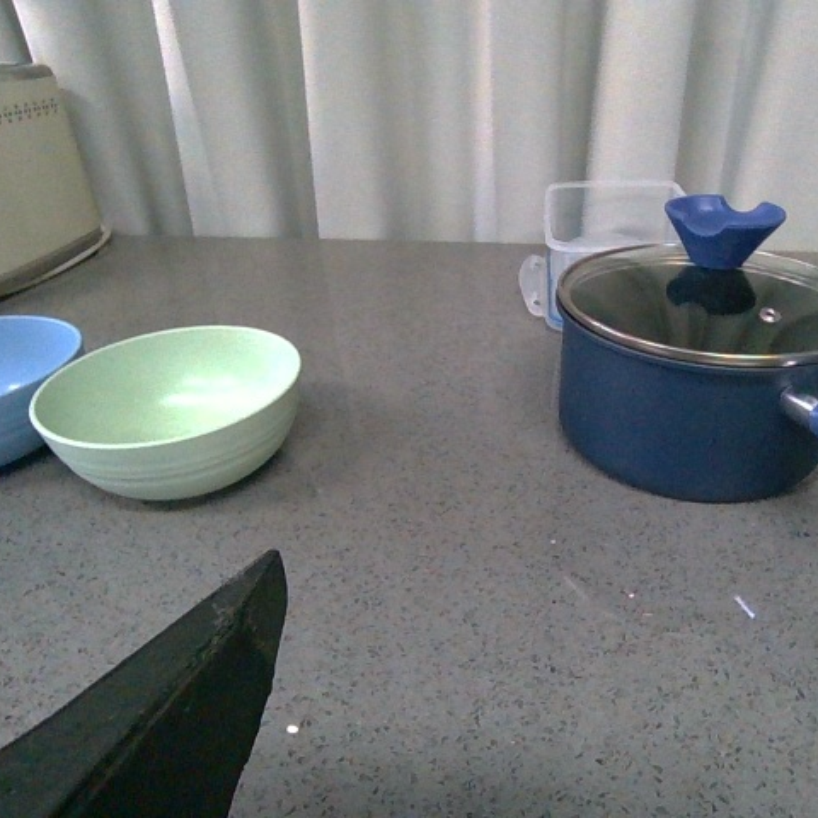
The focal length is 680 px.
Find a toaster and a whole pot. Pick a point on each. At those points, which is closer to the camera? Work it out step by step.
Toaster: at (24, 212), depth ≈ 64.4 cm
Whole pot: at (706, 392), depth ≈ 32.3 cm
Compare the depths: 32.3 < 64.4
Closer: whole pot
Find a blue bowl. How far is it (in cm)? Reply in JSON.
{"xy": [2, 353], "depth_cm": 44.3}
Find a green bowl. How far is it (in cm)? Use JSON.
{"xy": [172, 413], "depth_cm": 42.1}
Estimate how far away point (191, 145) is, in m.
0.742
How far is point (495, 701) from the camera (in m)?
0.260
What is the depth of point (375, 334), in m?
0.553
